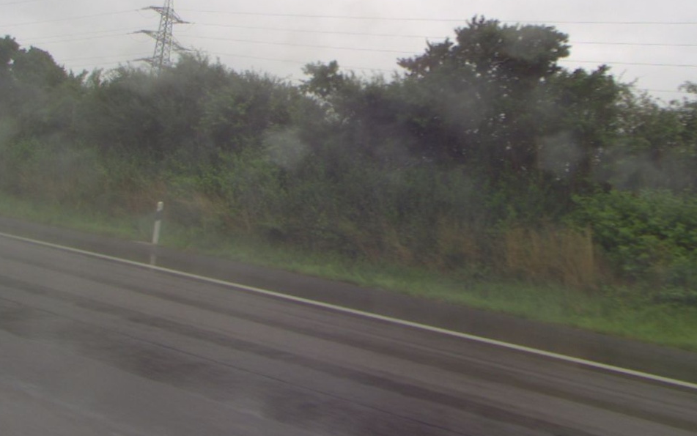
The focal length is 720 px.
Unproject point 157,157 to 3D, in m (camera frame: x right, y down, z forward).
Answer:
(-6.90, -2.11, 25.97)

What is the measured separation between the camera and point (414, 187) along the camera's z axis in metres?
20.7

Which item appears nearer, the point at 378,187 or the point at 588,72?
the point at 588,72

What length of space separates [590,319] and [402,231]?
6.56m

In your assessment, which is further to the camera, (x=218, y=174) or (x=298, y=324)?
(x=218, y=174)

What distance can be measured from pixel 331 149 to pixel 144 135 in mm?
7978

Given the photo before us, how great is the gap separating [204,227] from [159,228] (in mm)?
2832

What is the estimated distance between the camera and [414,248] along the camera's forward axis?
18.3m

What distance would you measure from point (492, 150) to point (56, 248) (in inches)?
493

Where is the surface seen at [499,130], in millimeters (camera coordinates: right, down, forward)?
(4384, -2462, 21021)

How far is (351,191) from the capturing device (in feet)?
68.6

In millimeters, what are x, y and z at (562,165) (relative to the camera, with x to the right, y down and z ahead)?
(5821, -1374, 19746)

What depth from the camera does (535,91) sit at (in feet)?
59.5

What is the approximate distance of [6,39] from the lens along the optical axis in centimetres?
3121

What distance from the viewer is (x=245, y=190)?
2263 cm

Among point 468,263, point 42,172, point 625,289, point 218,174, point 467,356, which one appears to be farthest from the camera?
point 42,172

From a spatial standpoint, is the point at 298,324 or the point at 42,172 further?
the point at 42,172

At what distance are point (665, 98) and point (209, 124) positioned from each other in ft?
47.6

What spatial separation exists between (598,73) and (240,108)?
37.8 feet

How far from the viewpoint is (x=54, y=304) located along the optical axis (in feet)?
26.8

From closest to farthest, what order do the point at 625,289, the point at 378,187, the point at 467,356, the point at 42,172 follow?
1. the point at 467,356
2. the point at 625,289
3. the point at 378,187
4. the point at 42,172

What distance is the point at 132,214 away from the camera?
75.8 ft

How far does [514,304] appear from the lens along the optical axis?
1436 cm
